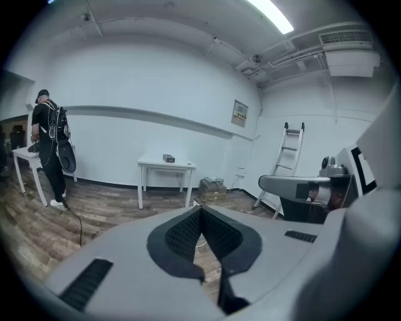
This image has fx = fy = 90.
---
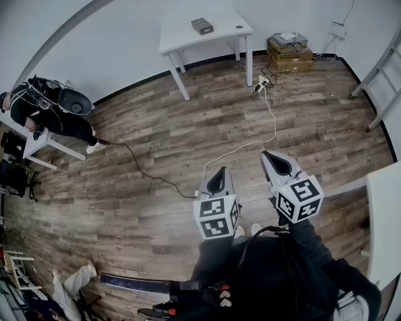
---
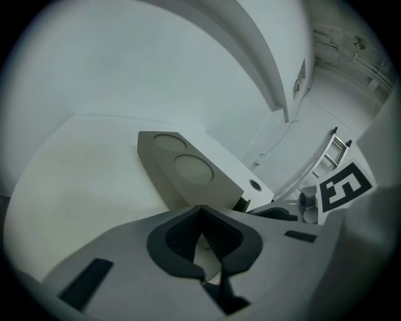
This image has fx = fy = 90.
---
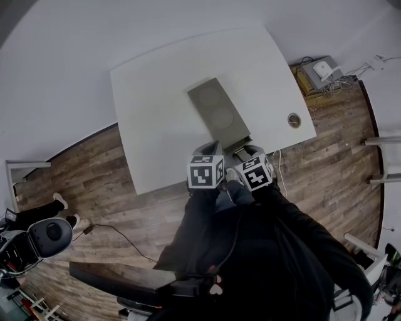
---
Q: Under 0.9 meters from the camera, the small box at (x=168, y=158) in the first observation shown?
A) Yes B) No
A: B
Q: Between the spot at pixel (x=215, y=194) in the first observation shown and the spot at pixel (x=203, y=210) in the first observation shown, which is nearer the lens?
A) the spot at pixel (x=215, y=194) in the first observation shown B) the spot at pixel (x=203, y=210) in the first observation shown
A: B
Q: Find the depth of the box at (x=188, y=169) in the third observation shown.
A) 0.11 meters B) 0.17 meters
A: B
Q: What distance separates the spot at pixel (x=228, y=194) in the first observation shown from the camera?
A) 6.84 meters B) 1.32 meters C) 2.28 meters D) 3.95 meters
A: C
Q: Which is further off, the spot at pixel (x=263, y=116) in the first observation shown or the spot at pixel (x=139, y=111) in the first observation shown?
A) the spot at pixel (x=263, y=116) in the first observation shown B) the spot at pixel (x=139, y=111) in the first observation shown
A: A
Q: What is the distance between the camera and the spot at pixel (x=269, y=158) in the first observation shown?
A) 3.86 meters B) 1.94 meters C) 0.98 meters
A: B
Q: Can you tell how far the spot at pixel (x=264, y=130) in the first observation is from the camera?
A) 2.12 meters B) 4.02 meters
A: A
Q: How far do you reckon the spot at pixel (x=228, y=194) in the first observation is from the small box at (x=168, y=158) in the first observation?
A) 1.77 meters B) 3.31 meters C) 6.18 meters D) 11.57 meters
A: A
